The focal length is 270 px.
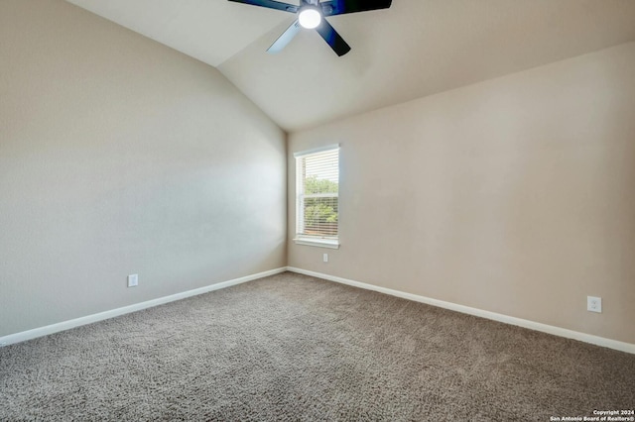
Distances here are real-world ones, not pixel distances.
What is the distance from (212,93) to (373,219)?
269 centimetres

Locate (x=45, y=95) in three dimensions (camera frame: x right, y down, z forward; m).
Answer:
(-2.37, -1.00, 2.31)

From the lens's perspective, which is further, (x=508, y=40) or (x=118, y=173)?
(x=118, y=173)

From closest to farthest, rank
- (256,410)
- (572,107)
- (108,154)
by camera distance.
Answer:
1. (256,410)
2. (572,107)
3. (108,154)

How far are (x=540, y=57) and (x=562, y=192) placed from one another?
46.5 inches

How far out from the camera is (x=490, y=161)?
2.63 m

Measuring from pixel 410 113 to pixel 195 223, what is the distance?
2.94 meters

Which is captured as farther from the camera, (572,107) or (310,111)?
(310,111)

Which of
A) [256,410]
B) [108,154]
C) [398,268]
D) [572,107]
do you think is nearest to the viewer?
[256,410]

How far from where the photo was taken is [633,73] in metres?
2.03

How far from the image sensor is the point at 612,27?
1.97 meters

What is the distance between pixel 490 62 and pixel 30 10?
4048 mm

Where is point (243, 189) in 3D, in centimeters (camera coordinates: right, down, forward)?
(-108, -31, 388)

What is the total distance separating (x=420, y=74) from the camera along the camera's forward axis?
9.15ft

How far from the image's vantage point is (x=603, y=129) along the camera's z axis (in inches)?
83.5

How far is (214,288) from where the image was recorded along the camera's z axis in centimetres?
355

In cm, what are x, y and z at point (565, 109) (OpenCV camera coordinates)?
(211, -87, 227)

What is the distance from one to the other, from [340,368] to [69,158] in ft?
9.68

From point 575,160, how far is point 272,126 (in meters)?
3.66

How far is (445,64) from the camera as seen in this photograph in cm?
261

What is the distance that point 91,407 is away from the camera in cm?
147

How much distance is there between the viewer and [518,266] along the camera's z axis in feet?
8.17

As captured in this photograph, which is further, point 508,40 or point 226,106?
point 226,106
